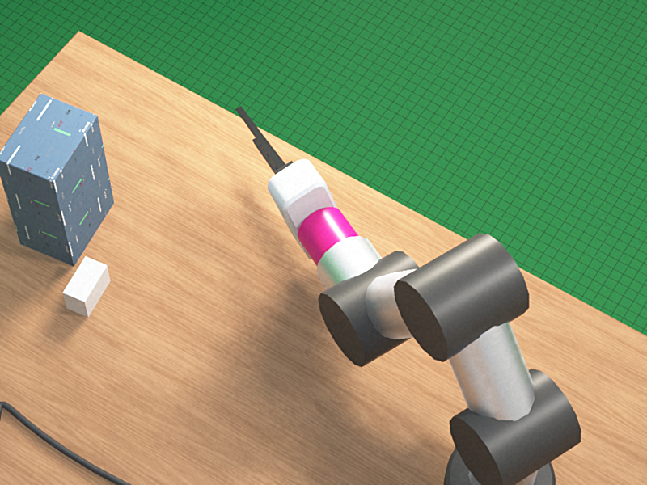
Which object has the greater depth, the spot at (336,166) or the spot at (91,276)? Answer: Farther: the spot at (336,166)
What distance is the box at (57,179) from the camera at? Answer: That's 5.0 feet.
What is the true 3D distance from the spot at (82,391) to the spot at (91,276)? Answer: About 0.4 feet apart.
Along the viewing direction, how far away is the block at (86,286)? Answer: Close to 5.2 feet.
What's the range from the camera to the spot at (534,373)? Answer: Estimated at 4.6 feet.
